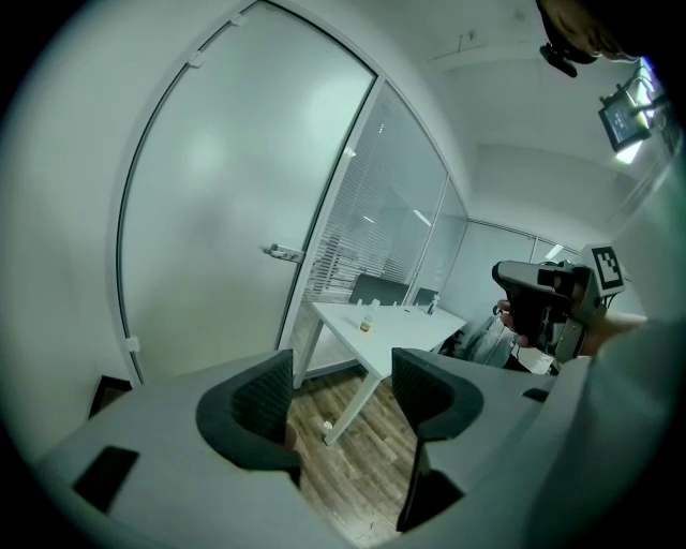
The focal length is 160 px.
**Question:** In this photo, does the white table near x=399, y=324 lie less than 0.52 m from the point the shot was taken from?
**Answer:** nope

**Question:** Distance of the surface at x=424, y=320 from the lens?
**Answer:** 1.408 m

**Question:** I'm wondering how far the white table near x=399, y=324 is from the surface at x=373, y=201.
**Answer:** 0.875 m

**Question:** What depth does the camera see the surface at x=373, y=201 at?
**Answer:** 1.008 m

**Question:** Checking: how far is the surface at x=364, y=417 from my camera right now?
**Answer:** 0.964 m

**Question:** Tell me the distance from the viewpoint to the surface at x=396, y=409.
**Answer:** 1.092 m

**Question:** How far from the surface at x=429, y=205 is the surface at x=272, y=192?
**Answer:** 1.398 m

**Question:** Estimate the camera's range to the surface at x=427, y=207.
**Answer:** 1.387 m

